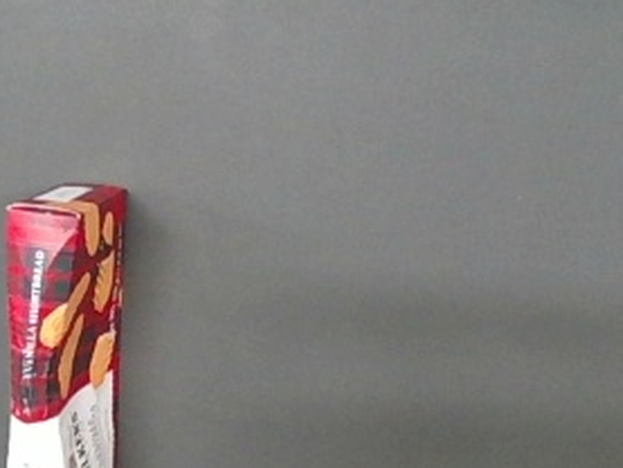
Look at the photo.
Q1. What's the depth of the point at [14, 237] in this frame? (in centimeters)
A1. Approximately 44.5 cm.

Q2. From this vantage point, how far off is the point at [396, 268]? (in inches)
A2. Approximately 21.6 in.

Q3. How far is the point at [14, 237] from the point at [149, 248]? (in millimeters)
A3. Approximately 112 mm.

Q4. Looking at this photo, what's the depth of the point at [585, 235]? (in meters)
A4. Approximately 0.547 m.

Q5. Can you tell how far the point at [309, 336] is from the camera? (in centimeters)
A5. Approximately 55.6 cm.

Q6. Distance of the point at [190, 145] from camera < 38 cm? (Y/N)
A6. N.

